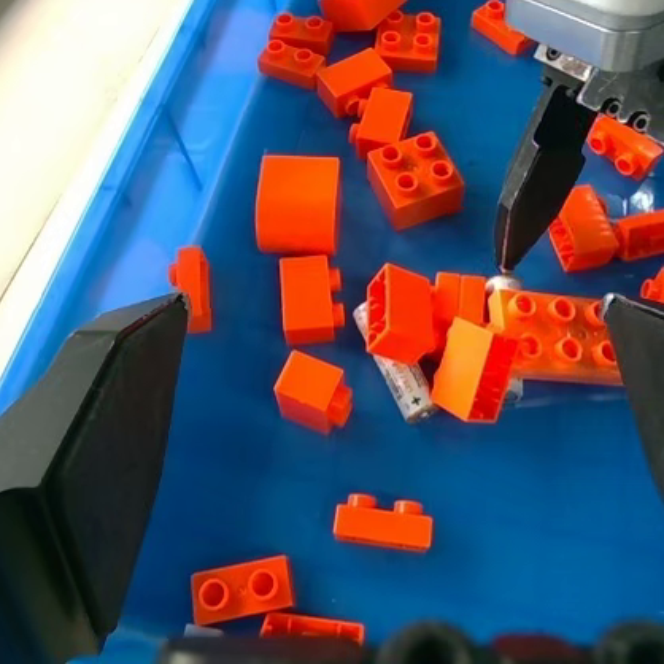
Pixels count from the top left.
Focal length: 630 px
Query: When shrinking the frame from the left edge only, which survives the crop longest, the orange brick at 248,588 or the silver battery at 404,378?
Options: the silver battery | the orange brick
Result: the silver battery
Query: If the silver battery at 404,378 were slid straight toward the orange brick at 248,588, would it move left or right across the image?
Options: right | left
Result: left
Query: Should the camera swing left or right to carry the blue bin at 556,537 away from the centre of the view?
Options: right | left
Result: left
